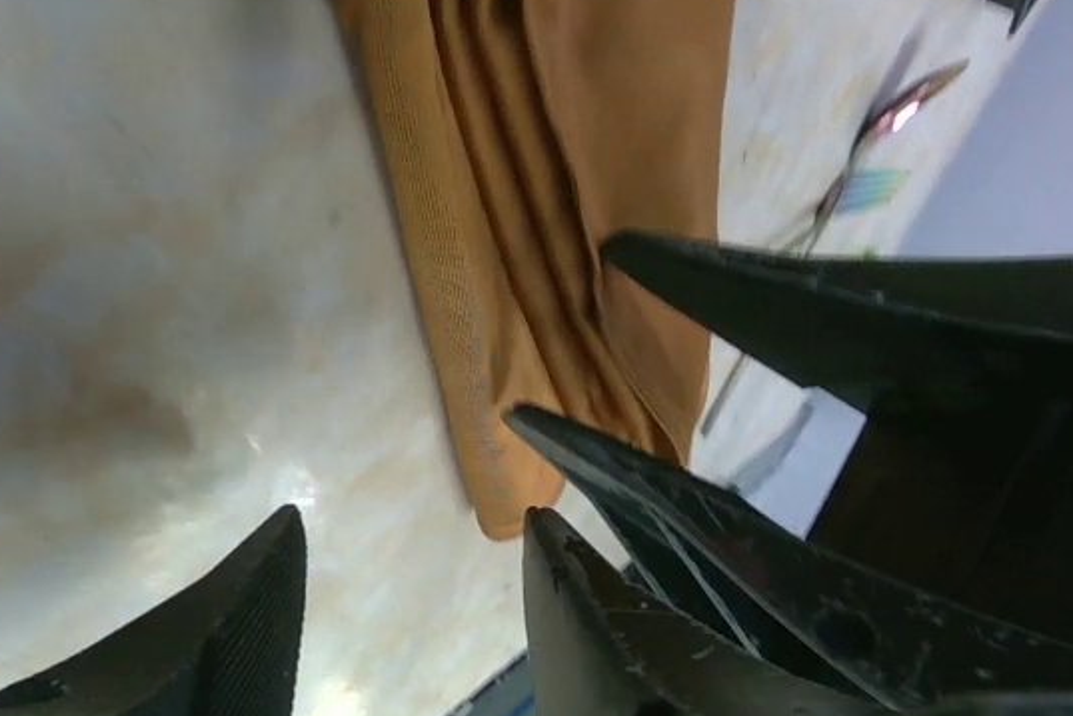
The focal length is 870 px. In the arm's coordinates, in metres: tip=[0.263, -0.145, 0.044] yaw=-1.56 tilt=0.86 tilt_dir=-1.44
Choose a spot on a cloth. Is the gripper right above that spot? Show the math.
Cloth: pixel (540, 43)
Spot straight below the gripper: (293, 444)
Gap right in the picture ≈ 0.053 m
Gap up in the picture ≈ 0.062 m
Picture right, in the arm's axes = (cos(yaw), sin(yaw)) = (cos(-1.56), sin(-1.56)) = (0.011, -1.000)
Picture up, in the arm's axes = (-sin(yaw), cos(yaw)) = (1.000, 0.011)
Move = gap right * picture right + gap up * picture up = 0.053 * (0.011, -1.000) + 0.062 * (1.000, 0.011) = (0.063, -0.052) m
Target = tip + move = (0.263, -0.145) + (0.063, -0.052) = (0.326, -0.197) m
Distance to move = sqrt(0.063^2 + (-0.052)^2) = 0.082 m
Lined up (within 0.02 m)? 0.082 >= 0.02, so no
